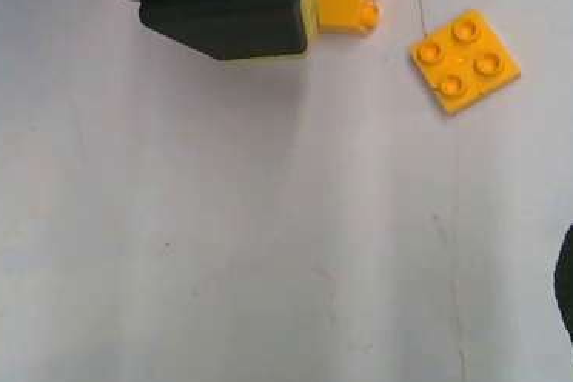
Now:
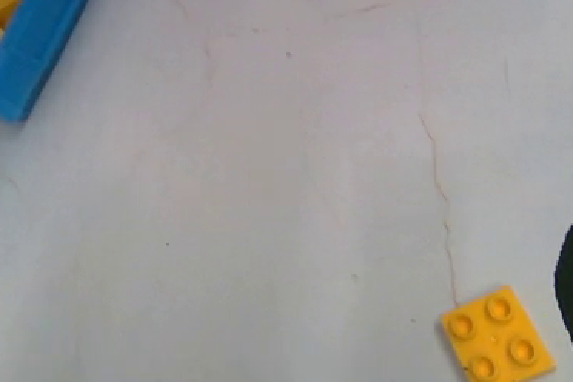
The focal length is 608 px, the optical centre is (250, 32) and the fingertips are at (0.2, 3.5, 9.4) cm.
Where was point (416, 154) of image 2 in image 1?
out of view
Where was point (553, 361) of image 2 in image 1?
[518, 68]
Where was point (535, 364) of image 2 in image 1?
[500, 73]
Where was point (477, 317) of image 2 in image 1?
[444, 41]
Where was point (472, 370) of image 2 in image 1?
[441, 89]
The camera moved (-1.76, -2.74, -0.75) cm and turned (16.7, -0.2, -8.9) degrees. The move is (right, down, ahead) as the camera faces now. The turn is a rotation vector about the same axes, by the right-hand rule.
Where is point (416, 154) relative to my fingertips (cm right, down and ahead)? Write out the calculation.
Match in image 1: out of view, so can't triangulate
Depth by eye ~ 29.9 cm
Right of the camera = (x - centre x) * depth / focal length = (416 - 250) * 29.9 / 608 = 8.2 cm
Down from the camera = (y - centre y) * depth / focal length = (154 - 32) * 29.9 / 608 = 6.0 cm
Offset = (right, down, depth) - fingertips = (8.2, 6.0, 29.9) - (0.2, 3.5, 9.4) = (8.0, 2.5, 20.5) cm
Between the fingers? no
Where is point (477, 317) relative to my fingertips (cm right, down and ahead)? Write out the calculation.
Match in image 1: (444, 41)
Lens distortion: small
Without the rotation = (444, 41) rotated by (-16.7, 0.2, 8.9) degrees = (439, 256)
Shift in y = 256 - 317 = -61 px
Pixels from centre = 256 - 32 = 224 px
Depth = (focal length * move down - pixels from centre * move ahead) / shift = (608 * (-2.74) - 224 * (-0.75)) / (-61) = (-1665.92 - (-168)) / (-61) = -1497.92 / (-61) = 24.6 cm
Right of the camera = (x - centre x) * depth / focal length = (477 - 250) * 24.6 / 608 = 9.2 cm
Down from the camera = (y - centre y) * depth / focal length = (317 - 32) * 24.6 / 608 = 11.5 cm
Offset = (right, down, depth) - fingertips = (9.2, 11.5, 24.6) - (0.2, 3.5, 9.4) = (9.0, 8.0, 15.2) cm
Between the fingers? no
